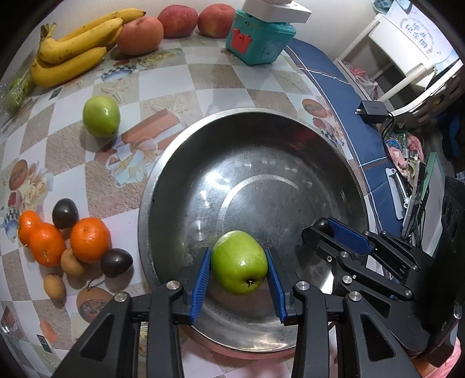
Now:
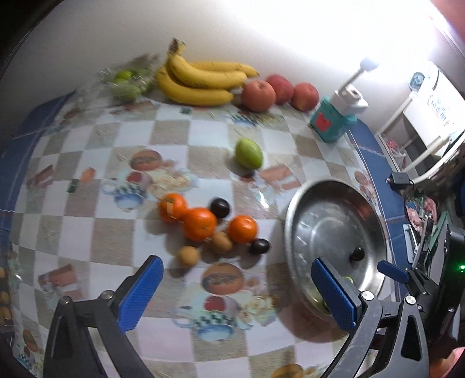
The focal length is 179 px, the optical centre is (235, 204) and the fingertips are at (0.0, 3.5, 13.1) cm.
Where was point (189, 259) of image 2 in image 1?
[50, 291]
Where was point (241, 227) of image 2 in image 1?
[79, 239]
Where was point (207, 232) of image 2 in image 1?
[47, 258]
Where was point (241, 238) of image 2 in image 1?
[83, 256]
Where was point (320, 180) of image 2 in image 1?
[224, 116]
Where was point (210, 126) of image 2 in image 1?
[74, 99]
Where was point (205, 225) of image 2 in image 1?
[46, 248]
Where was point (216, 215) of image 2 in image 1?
[59, 228]
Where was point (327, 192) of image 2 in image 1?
[244, 135]
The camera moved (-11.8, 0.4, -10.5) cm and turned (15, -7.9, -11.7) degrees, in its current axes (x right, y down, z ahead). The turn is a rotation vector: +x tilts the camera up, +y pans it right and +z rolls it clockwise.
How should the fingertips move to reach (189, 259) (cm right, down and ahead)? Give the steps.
Match in image 1: (50, 291)
Lens distortion: too large to triangulate
Depth: about 18.6 cm
Right of the camera: about -5.1 cm
Down from the camera: about 6.0 cm
Offset = (right, down, depth) - fingertips = (-5.1, 6.0, 18.6) - (0.0, 3.5, 13.1) = (-5.1, 2.5, 5.5) cm
Would the fingertips close on that exact spot? no
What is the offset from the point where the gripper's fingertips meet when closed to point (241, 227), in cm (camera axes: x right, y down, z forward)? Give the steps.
Match in image 1: (79, 239)
Lens distortion: too large to triangulate
Depth: about 20.5 cm
Right of the camera = (x - centre x) * depth / focal length = (241 - 235) * 20.5 / 179 = 0.7 cm
Down from the camera = (y - centre y) * depth / focal length = (227 - 204) * 20.5 / 179 = 2.6 cm
Offset = (right, down, depth) - fingertips = (0.7, 2.6, 20.5) - (0.0, 3.5, 13.1) = (0.7, -0.9, 7.4) cm
Would the fingertips close on that exact spot? no
